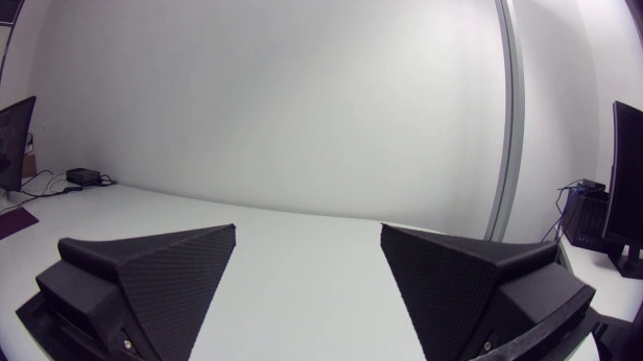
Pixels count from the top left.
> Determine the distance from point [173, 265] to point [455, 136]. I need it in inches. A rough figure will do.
Around 35 in
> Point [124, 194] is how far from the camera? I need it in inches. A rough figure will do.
Around 28 in
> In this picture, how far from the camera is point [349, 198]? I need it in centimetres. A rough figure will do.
Around 82 cm
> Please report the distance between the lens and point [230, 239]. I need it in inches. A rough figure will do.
Around 4 in
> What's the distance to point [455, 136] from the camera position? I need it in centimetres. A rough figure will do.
Around 75 cm
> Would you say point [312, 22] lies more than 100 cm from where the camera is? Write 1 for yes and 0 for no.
0
